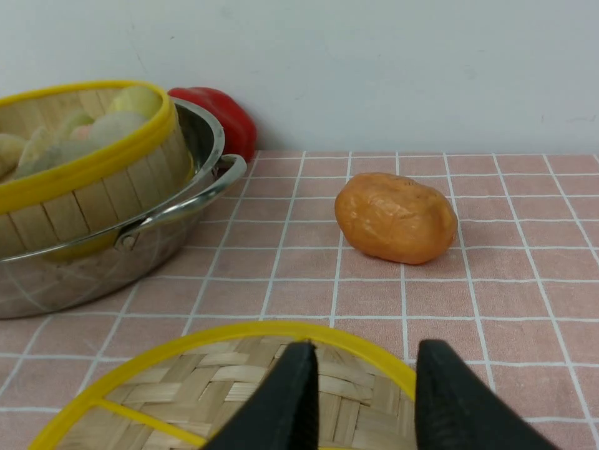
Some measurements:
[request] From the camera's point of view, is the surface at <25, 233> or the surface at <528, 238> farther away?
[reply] That would be the surface at <528, 238>.
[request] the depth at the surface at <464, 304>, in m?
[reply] I'd estimate 0.376 m.
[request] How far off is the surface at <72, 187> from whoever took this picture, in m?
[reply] Roughly 0.367 m.
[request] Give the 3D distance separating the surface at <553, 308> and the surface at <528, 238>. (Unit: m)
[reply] Just about 0.083 m.
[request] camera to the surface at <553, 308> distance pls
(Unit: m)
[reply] Maybe 0.361 m.
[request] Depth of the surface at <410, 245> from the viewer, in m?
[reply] It's 0.393 m away.
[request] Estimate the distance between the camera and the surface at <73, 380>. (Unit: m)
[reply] The depth is 0.359 m.
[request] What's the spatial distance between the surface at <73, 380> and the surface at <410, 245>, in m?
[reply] Roughly 0.233 m.
